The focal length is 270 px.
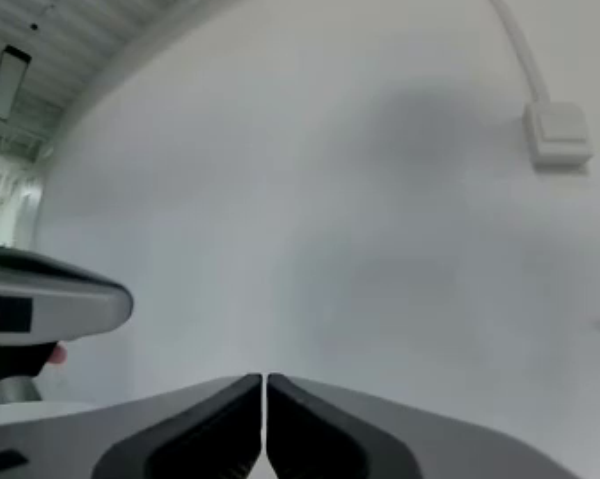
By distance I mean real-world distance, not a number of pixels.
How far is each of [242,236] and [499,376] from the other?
0.503 meters

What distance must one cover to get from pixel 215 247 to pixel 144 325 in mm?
351

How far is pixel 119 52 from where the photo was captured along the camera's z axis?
139.1cm

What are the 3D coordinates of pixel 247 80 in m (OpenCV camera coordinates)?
(-0.129, -0.416, 0.638)

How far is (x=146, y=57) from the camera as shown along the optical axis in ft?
3.539

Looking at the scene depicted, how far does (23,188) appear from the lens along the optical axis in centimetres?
234.4

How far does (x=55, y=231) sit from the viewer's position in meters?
1.310

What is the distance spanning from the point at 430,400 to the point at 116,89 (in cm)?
182.8

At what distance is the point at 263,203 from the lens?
1.762 ft

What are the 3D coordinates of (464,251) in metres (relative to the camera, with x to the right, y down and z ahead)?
(0.233, 0.015, 0.356)

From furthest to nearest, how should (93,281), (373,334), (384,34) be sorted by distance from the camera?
(384,34)
(373,334)
(93,281)

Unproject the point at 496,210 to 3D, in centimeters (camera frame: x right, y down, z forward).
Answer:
(27.9, -4.3, 34.4)

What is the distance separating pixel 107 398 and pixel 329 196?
101.1 centimetres

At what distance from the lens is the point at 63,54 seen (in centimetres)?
137.9

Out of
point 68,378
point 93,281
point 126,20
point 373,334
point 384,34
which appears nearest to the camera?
point 93,281

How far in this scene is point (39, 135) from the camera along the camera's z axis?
2187 mm

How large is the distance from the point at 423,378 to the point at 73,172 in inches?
75.87

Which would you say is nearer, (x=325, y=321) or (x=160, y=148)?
(x=325, y=321)

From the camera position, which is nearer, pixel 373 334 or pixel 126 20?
pixel 373 334

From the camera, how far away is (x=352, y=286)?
42.3cm

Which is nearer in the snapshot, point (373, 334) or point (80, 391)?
point (373, 334)

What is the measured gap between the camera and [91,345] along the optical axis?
83.3 cm

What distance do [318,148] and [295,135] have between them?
0.066 m
